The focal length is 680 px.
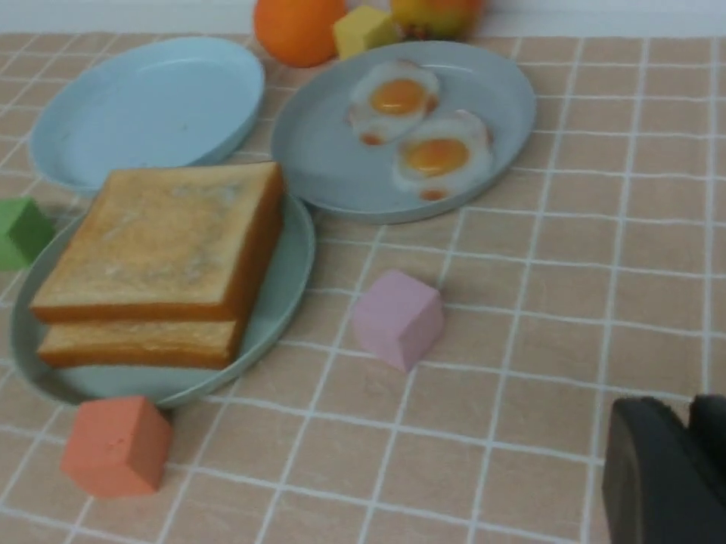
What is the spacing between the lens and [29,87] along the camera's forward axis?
2.199 ft

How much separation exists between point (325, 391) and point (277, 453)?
0.135 feet

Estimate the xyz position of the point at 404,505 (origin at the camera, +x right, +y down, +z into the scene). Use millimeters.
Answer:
(19, 109, 318)

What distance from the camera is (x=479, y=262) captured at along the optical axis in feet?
1.33

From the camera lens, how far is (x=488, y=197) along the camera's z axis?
441 mm

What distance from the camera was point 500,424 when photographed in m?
0.33

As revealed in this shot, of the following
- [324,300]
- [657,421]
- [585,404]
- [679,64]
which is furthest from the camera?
[679,64]

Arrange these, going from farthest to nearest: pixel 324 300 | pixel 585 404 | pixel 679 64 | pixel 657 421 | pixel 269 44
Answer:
pixel 269 44
pixel 679 64
pixel 324 300
pixel 585 404
pixel 657 421

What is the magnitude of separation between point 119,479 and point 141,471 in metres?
0.01

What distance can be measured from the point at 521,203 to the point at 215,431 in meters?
0.23

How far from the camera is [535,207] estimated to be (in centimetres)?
42.6

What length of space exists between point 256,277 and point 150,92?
27.6cm

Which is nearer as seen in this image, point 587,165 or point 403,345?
point 403,345

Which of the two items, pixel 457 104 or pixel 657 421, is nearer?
pixel 657 421

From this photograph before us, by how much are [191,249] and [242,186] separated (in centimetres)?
5.5

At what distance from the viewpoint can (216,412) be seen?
376 mm

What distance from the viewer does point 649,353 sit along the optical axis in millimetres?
341

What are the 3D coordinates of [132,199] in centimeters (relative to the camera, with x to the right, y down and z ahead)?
(-14.6, -4.6, 44.7)

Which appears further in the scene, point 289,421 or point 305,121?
point 305,121

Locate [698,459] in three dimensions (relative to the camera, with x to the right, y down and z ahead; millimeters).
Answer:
(46, 26, 92)

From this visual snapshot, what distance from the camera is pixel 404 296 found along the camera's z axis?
0.36m

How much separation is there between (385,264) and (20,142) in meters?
0.37

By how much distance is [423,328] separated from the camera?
35.7cm
